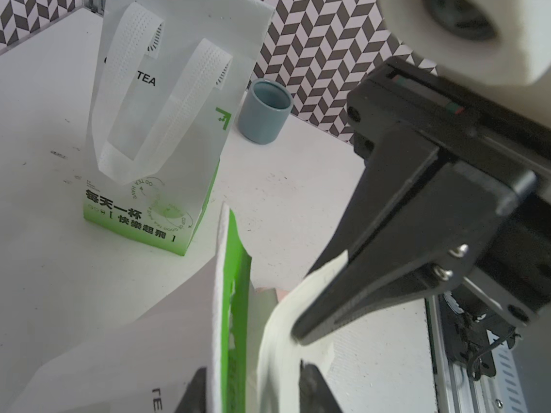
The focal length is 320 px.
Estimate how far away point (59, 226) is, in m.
0.358
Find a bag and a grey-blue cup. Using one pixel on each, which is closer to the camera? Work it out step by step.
Bag: pixel (182, 33), depth ~ 24.3 cm
Grey-blue cup: pixel (267, 105), depth ~ 55.5 cm
Depths: 24.3 < 55.5
Closer: bag
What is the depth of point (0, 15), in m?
0.456
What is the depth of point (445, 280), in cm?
13.0
